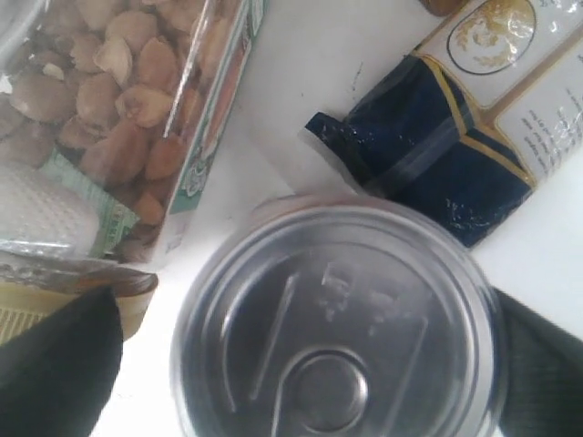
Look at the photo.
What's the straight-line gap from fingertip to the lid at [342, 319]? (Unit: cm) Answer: About 2.0 centimetres.
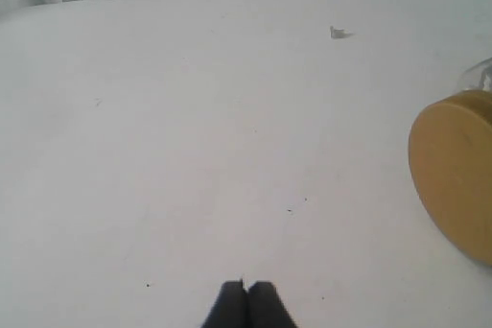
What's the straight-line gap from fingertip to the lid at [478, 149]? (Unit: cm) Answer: About 16.1 centimetres.
